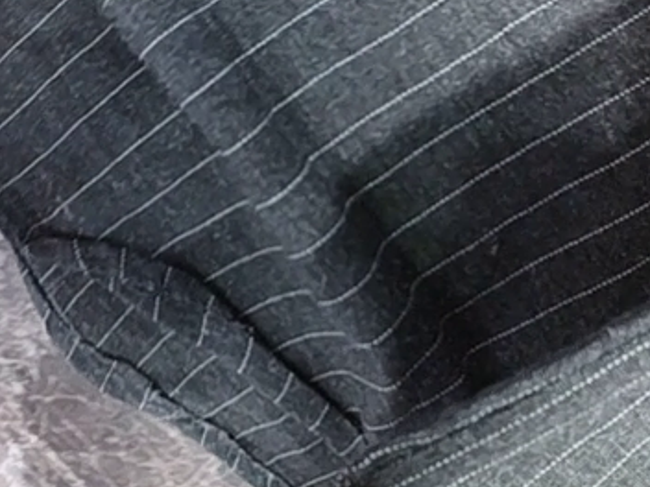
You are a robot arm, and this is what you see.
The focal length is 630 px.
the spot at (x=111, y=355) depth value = 14 centimetres
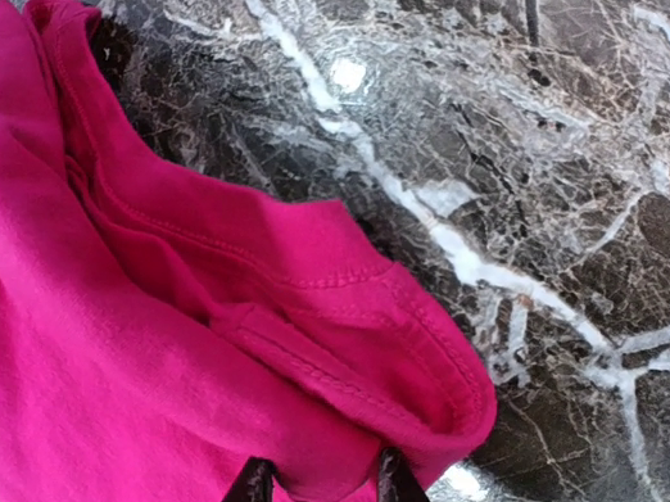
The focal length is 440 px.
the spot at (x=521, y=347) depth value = 9 centimetres
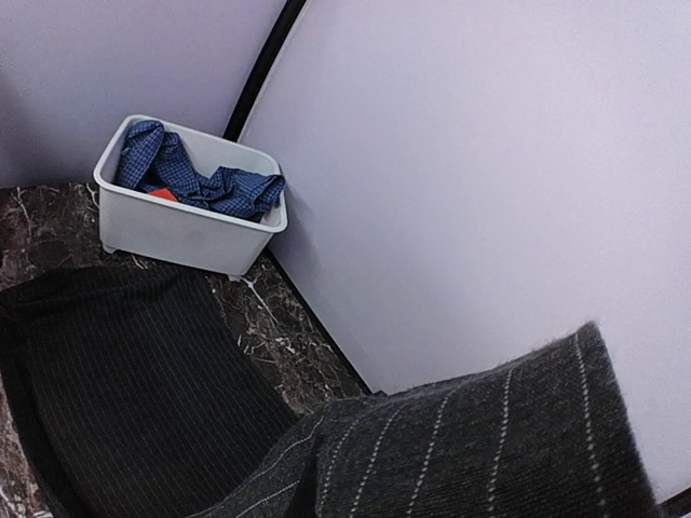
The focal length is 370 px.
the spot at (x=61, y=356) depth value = 42 centimetres
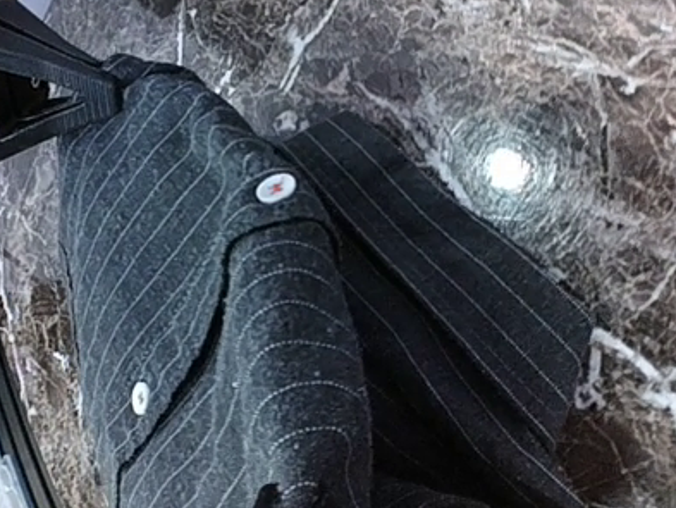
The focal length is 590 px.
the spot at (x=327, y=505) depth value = 9 centimetres
